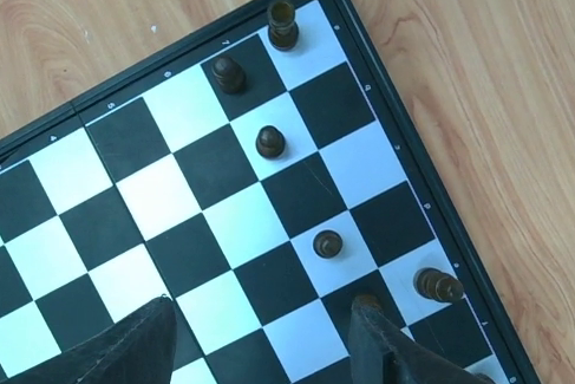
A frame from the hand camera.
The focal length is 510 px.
Should the end effector go left or right so it's aligned with the dark pawn at (437, 286)? -> right
